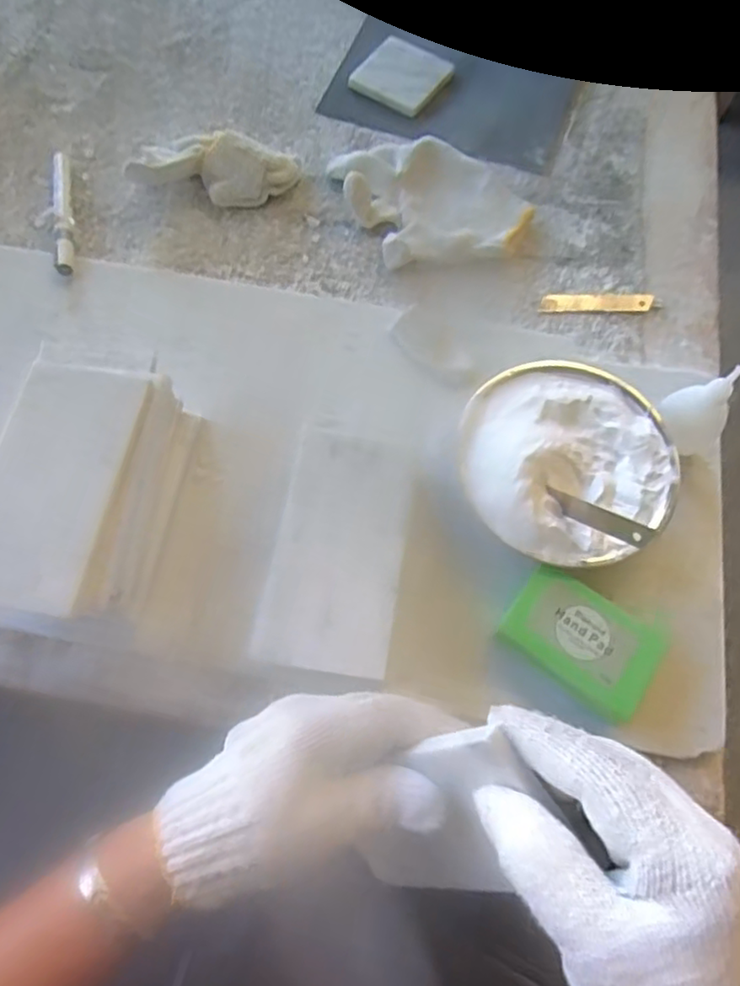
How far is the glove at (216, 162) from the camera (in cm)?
55.4
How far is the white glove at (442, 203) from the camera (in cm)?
55.3
